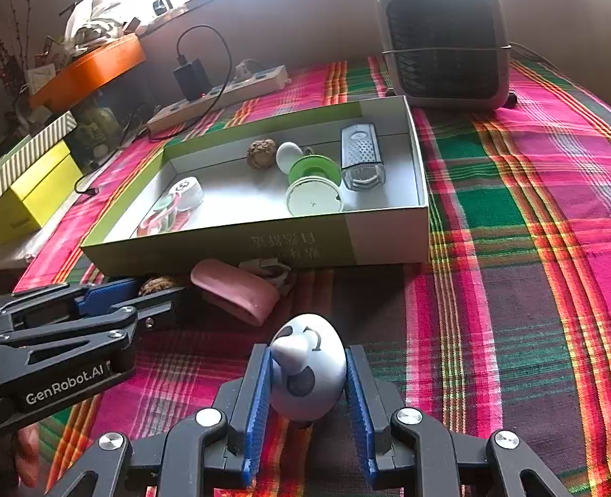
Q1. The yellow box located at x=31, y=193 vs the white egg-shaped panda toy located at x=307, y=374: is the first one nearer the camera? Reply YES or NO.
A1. NO.

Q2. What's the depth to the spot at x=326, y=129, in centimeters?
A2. 26.3

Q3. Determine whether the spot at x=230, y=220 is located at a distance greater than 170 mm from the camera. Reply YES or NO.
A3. YES.

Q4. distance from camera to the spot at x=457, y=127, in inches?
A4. 9.7

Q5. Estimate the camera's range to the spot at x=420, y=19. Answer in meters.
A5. 0.219

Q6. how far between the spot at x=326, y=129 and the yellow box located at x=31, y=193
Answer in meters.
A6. 0.490

